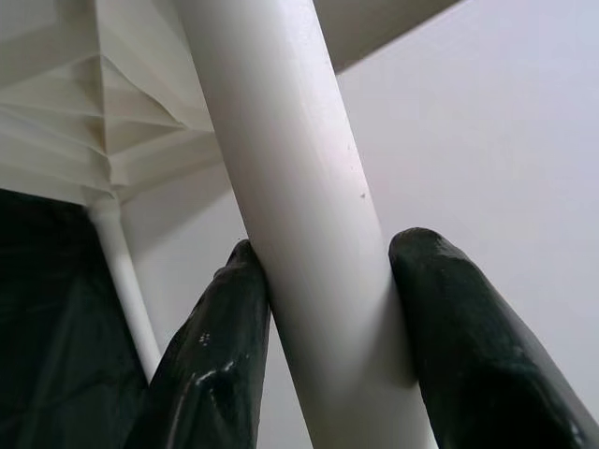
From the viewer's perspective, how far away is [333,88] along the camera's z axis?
8.3 centimetres

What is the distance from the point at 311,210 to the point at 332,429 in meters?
0.046

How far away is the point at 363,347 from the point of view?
2.97 inches

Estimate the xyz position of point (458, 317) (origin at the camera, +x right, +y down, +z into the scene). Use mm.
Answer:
(26, 16, 61)

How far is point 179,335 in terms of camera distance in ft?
0.223

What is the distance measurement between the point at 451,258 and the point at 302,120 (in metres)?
0.039

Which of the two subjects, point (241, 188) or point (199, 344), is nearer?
point (199, 344)

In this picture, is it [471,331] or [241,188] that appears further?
[241,188]

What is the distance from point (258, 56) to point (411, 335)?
64mm

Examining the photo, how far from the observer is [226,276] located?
0.076 meters

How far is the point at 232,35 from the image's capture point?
75 millimetres

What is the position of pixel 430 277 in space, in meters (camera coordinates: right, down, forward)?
(0.024, 0.010, 0.069)

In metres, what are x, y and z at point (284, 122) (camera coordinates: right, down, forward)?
(-0.003, -0.019, 0.075)

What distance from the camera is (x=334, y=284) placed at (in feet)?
0.247

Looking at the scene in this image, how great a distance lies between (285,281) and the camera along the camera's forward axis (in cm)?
7.8

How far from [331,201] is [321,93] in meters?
0.023

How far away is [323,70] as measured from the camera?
0.081 m

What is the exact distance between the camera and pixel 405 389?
7.5cm

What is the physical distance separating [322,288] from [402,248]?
2.1cm
